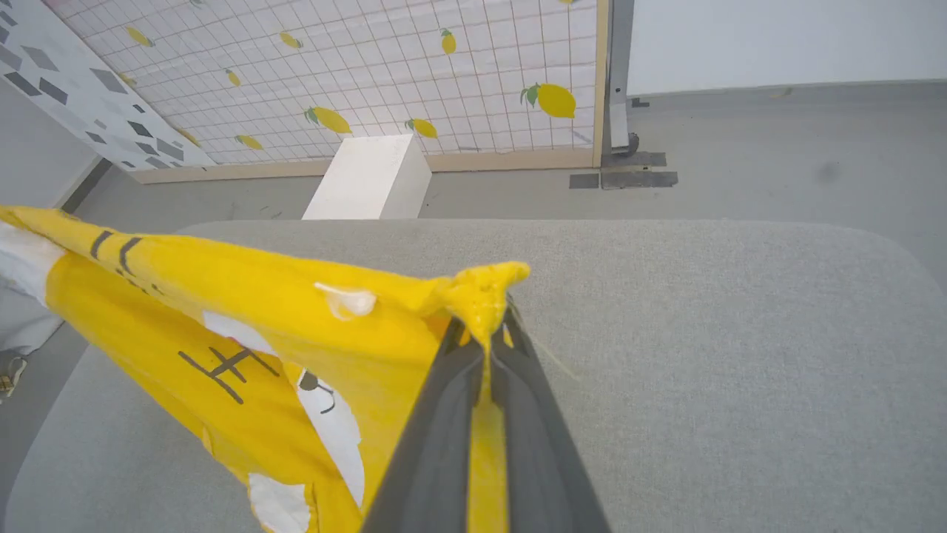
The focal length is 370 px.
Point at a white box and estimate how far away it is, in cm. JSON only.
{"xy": [370, 178], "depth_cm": 93.8}
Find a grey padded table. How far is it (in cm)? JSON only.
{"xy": [703, 355], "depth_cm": 31.8}
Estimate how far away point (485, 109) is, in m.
0.875
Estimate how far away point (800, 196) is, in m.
0.770
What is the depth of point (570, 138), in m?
0.896
